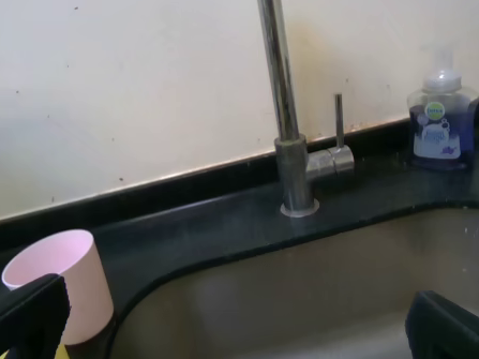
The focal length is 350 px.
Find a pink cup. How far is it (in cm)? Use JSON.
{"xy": [63, 254], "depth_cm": 33.7}
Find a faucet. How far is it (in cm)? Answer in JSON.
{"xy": [301, 167], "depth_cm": 42.1}
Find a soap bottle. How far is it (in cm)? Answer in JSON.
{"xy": [443, 104], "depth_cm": 44.2}
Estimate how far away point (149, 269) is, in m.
0.403
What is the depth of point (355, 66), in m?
0.491
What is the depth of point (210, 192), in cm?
51.2
